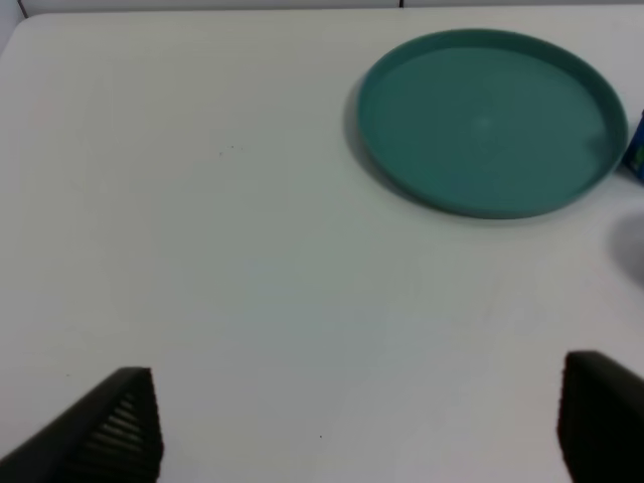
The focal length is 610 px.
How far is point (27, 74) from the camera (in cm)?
53.8
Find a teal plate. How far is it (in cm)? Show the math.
Pixel: (493, 121)
Opposite edges: (356, 124), (627, 124)
Span in pixels = 627 − 356 = 271 px
Physical span ≈ 20.3 cm
Distance = focal length × physical span ÷ span in pixels = 610 × 20.3 ÷ 271 = 45.7 cm
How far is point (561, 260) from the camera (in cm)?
39.6
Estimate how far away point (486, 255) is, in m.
0.399
